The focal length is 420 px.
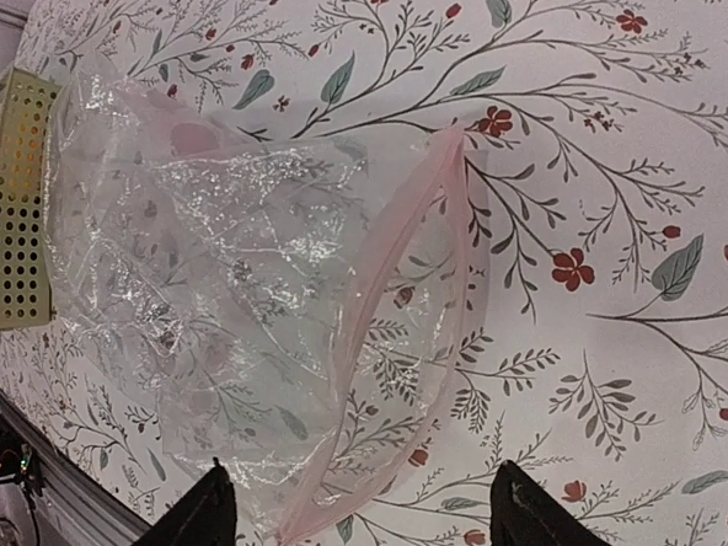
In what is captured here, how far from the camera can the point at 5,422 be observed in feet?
1.561

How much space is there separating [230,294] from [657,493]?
0.842 ft

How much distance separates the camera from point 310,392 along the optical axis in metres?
0.221

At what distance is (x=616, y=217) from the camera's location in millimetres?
157

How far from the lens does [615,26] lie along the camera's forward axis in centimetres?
15.2

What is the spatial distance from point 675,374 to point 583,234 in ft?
0.249

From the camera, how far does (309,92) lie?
224 mm

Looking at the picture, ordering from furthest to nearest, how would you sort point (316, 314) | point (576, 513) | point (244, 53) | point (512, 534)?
point (244, 53) → point (316, 314) → point (576, 513) → point (512, 534)

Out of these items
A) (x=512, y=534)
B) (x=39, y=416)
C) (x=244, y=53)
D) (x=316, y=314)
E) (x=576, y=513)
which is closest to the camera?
(x=512, y=534)

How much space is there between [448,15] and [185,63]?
201 millimetres

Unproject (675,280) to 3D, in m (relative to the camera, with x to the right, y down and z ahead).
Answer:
(0.134, 0.003, 0.146)

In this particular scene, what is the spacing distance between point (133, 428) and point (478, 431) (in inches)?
10.94

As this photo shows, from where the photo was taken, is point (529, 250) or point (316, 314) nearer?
point (529, 250)

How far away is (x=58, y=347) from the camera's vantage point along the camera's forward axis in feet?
1.185

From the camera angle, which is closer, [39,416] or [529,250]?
[529,250]

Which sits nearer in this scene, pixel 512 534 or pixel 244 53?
pixel 512 534

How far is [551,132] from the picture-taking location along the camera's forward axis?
16.9cm

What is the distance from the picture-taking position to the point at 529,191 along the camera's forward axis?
0.571ft

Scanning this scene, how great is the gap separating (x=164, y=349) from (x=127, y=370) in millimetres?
59

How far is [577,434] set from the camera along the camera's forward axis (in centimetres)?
16.3

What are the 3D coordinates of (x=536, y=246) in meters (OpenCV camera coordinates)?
(0.076, -0.012, 0.173)

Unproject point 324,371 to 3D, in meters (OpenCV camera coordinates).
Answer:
(-0.021, 0.052, 0.217)

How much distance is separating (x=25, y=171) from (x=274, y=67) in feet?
0.983
